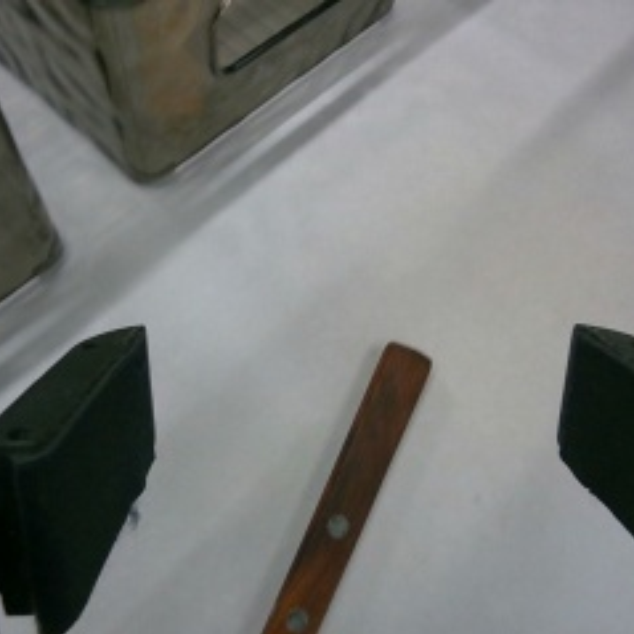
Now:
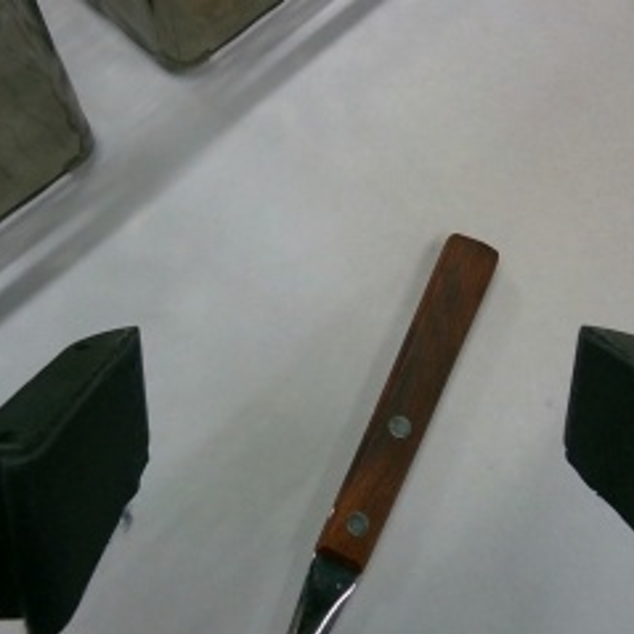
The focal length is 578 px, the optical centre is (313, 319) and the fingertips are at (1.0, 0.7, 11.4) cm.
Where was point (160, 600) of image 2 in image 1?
out of view
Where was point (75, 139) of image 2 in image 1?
[45, 247]
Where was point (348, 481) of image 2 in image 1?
[290, 579]
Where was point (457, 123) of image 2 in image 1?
[397, 235]
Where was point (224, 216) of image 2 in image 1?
[181, 319]
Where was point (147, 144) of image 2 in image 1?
[112, 249]
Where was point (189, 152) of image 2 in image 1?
[151, 258]
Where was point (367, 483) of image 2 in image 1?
[307, 580]
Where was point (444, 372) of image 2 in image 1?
[381, 472]
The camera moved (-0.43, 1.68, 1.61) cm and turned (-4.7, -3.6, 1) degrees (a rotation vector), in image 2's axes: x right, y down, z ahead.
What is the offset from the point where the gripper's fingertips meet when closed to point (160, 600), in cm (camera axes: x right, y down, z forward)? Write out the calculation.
Match in image 1: out of view, so can't triangulate
Depth by eye ≈ 14.3 cm
Right of the camera = (x - centre x) · depth / focal length = (160 - 313) · 14.3 / 578 = -3.8 cm
Down from the camera = (y - centre y) · depth / focal length = (600 - 319) · 14.3 / 578 = 7.0 cm
From the fingertips = (right, down, depth) - fingertips = (-3.8, 7.0, 14.3) - (1.0, 0.7, 11.4) = (-4.8, 6.3, 2.9) cm
Between the fingers? no
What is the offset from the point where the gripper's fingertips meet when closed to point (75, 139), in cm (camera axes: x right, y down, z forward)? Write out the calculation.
Match in image 1: (45, 247)
Lens distortion: small
Corrected for the turn = (45, 247) rotated by (4.7, 3.6, -1) degrees = (83, 205)
Shift in y = 205 - 139 = 66 px
Pixels from centre = 205 - 319 = -114 px
Depth = (focal length · move down - pixels from centre · move ahead) / shift = (578 · 1.68 - (-114) · 1.61) / 66 = (971.04 - (-183.54)) / 66 = 1154.58 / 66 = 17.5 cm
Right of the camera = (x - centre x) · depth / focal length = (75 - 313) · 17.5 / 578 = -7.2 cm
Down from the camera = (y - centre y) · depth / focal length = (139 - 319) · 17.5 / 578 = -5.4 cm
From the fingertips = (right, down, depth) - fingertips = (-7.2, -5.4, 17.5) - (1.0, 0.7, 11.4) = (-8.2, -6.1, 6.1) cm
Between the fingers? no
